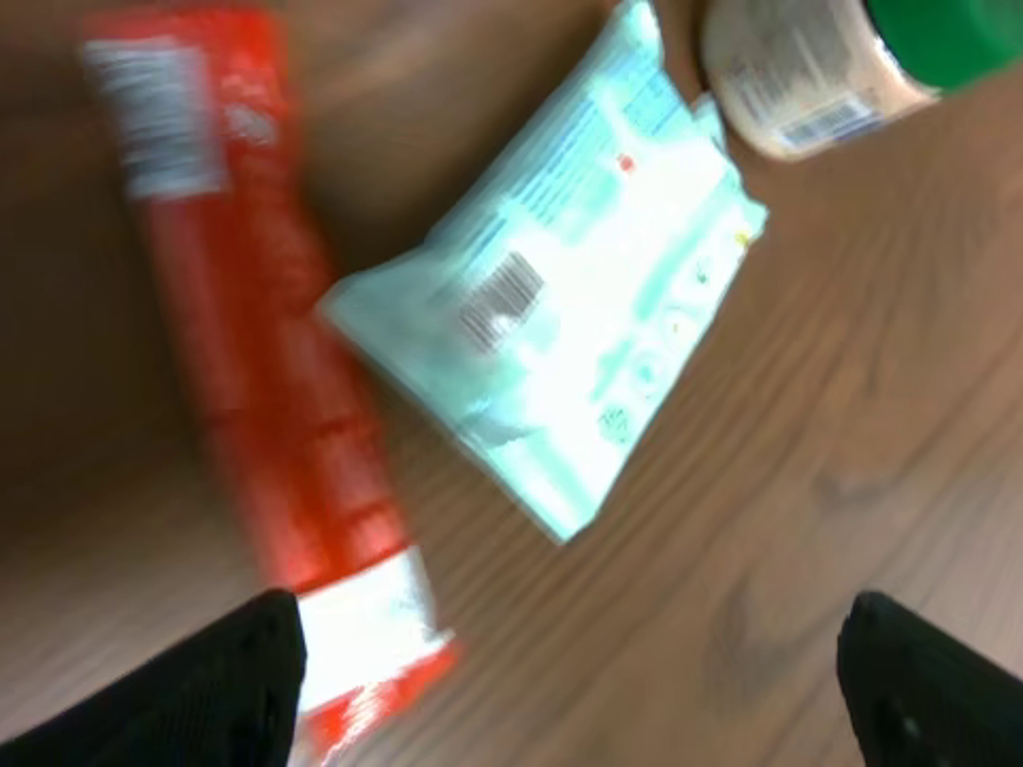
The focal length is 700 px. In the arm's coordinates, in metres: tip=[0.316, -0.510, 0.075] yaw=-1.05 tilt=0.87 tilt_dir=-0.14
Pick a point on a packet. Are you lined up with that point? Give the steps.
Packet: at (533, 320)
Going straight down, the gripper lands at: (379, 588)
Gap right in the picture ≈ 0.028 m
Gap up in the picture ≈ 0.060 m
Picture right, in the arm's axes = (cos(yaw), sin(yaw)) = (cos(-1.05), sin(-1.05)) = (0.498, -0.867)
Picture up, in the arm's axes = (-sin(yaw), cos(yaw)) = (0.867, 0.498)
Move = gap right · picture right + gap up · picture up = 0.028 · (0.498, -0.867) + 0.060 · (0.867, 0.498) = (0.066, 0.006) m
Goal = tip + move = (0.316, -0.510) + (0.066, 0.006) = (0.382, -0.504) m
Length of the move = √(0.066² + 0.006²) = 0.066 m
Lined up (within 0.02 m)? 0.066 ≥ 0.02, so no
